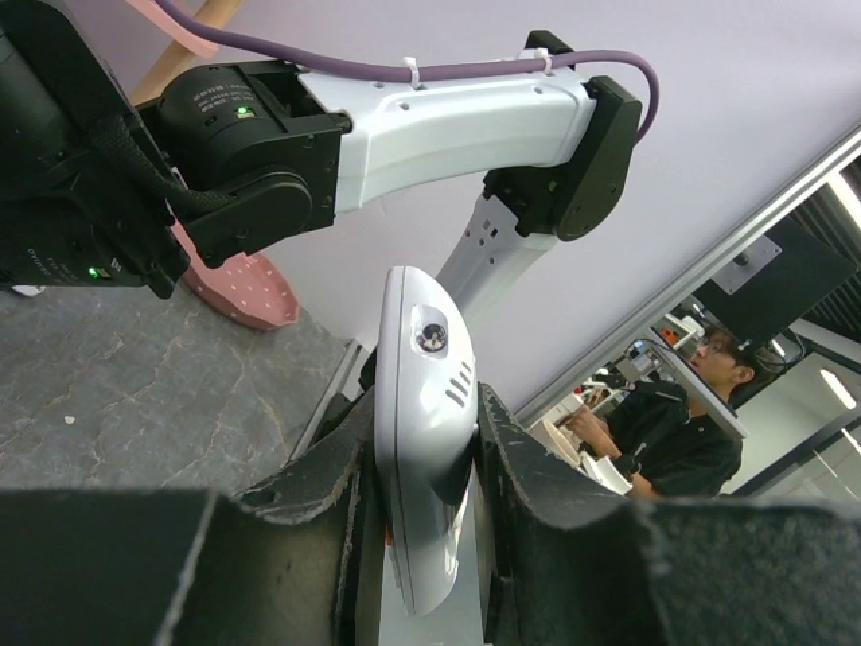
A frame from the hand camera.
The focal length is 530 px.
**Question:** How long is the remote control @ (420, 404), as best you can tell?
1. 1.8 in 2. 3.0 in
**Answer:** 2

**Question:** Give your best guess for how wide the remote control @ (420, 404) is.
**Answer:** 0.8 in

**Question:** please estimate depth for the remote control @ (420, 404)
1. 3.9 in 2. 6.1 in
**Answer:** 1

